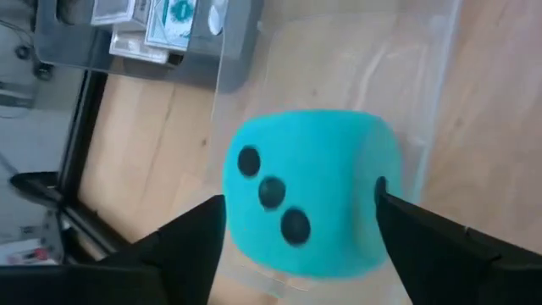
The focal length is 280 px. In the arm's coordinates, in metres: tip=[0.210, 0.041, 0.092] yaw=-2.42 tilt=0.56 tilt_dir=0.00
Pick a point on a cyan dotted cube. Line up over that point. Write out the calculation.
Cyan dotted cube: at (309, 204)
Going straight down, the gripper lands at: (310, 198)
Offset right in the picture ~ -0.001 m
Offset up in the picture ~ -0.003 m
Picture right, in the arm's axes = (cos(yaw), sin(yaw)) = (cos(-2.42), sin(-2.42)) = (-0.751, -0.661)
Picture up, in the arm's axes = (-sin(yaw), cos(yaw)) = (0.661, -0.751)
Move = offset right * picture right + offset up * picture up = -0.001 * (-0.751, -0.661) + (-0.003) * (0.661, -0.751) = (-0.001, 0.003) m
New position = tip + move = (0.210, 0.041) + (-0.001, 0.003) = (0.209, 0.044) m
Length of the move = sqrt((-0.001)**2 + 0.003**2) = 0.003 m
Lined up already (within 0.02 m)? 0.003 < 0.02, so yes
